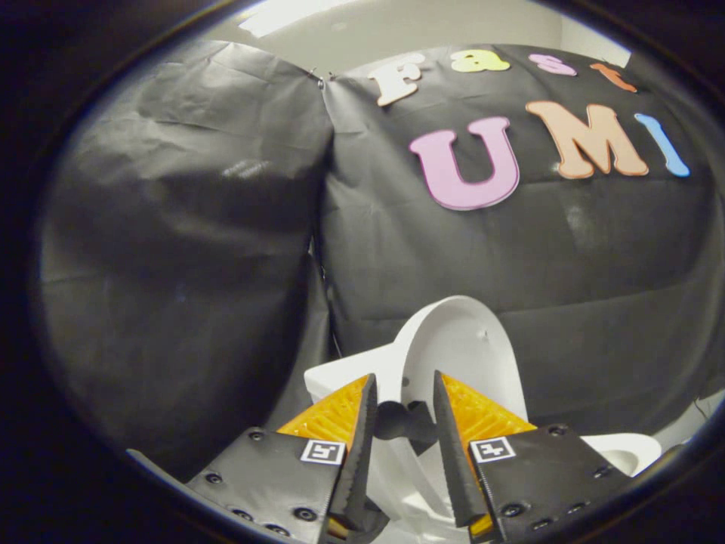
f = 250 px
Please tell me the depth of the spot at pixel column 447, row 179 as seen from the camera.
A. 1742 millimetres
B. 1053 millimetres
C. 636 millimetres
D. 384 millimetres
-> C. 636 millimetres
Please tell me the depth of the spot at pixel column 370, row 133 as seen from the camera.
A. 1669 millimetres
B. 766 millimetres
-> B. 766 millimetres
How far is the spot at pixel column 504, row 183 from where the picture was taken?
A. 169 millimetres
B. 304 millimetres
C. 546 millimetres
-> C. 546 millimetres
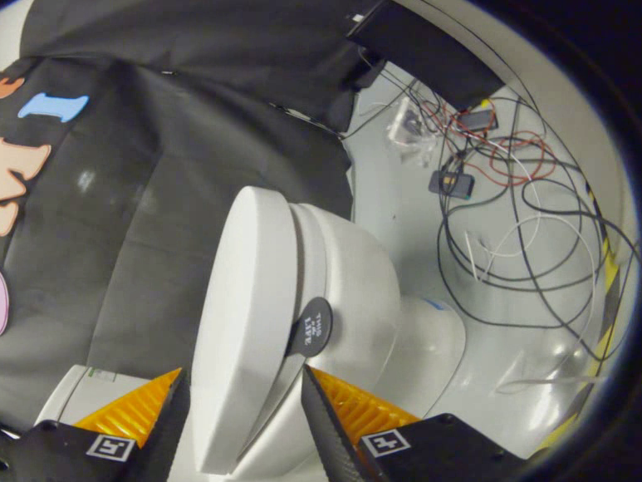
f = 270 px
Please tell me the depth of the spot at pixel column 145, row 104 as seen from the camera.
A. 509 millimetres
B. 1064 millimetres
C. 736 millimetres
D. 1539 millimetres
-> C. 736 millimetres
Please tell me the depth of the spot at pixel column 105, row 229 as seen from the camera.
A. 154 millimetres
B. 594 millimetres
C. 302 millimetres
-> B. 594 millimetres
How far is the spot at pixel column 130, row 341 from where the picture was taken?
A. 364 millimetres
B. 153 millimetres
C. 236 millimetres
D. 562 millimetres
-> D. 562 millimetres
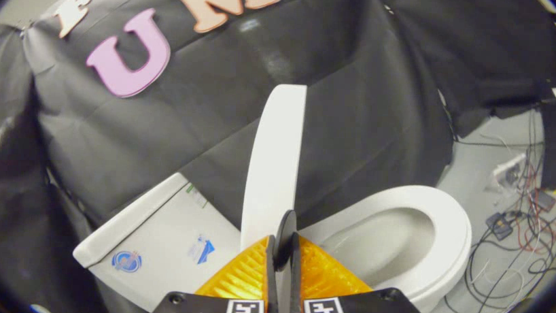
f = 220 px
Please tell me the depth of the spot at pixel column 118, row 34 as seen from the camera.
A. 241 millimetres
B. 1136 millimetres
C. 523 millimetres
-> C. 523 millimetres
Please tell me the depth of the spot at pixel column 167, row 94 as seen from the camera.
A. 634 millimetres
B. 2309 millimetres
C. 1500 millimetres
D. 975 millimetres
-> A. 634 millimetres
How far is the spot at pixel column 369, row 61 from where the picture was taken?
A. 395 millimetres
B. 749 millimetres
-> B. 749 millimetres
